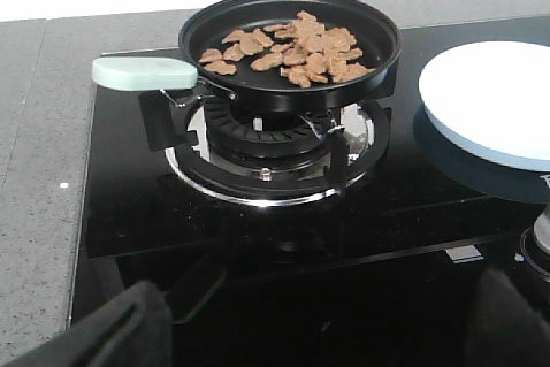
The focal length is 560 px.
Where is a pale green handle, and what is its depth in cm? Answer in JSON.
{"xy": [113, 71], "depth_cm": 31.5}
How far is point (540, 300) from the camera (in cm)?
35.3
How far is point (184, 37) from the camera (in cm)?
42.3
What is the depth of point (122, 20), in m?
0.633
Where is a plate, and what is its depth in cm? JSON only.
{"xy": [529, 106], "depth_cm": 51.1}
